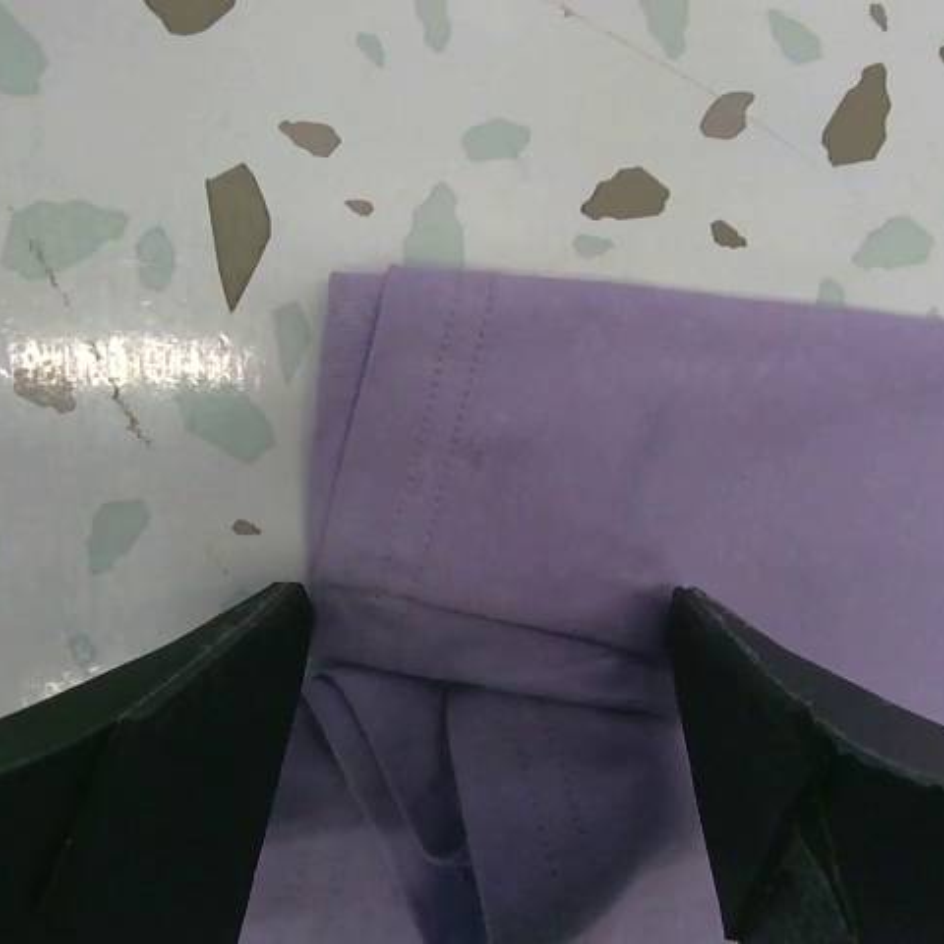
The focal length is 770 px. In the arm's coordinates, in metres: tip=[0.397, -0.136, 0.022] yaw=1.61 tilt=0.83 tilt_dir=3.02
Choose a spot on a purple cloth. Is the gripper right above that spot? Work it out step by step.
Purple cloth: at (907, 496)
Spot straight below the gripper: (483, 599)
Gap right in the picture ≈ 0.096 m
Gap up in the picture ≈ 0.020 m
Picture right, in the arm's axes = (cos(yaw), sin(yaw)) = (cos(1.61), sin(1.61)) = (-0.039, 0.999)
Picture up, in the arm's axes = (-sin(yaw), cos(yaw)) = (-0.999, -0.039)
Move = gap right × picture right + gap up × picture up = 0.096 × (-0.039, 0.999) + 0.020 × (-0.999, -0.039) = (-0.024, 0.095) m
New position = tip + move = (0.397, -0.136) + (-0.024, 0.095) = (0.373, -0.041) m
Length of the move = √((-0.024)² + 0.095²) = 0.098 m
Lined up (within 0.02 m)? 0.098 ≥ 0.02, so no
